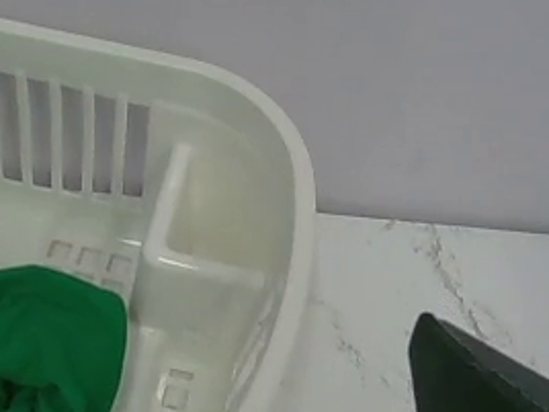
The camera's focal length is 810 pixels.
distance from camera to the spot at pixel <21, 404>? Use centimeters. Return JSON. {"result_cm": 41.5}
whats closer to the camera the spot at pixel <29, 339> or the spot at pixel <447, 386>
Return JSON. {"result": "spot at pixel <447, 386>"}
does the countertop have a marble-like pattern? Yes, it's white with grey marble-like veins.
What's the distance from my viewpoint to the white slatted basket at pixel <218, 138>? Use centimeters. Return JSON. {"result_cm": 48.8}
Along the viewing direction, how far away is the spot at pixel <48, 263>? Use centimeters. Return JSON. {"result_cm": 55.1}
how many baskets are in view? Just one
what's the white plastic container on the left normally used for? It's normally used for holding or carrying things like laundry or dishes.
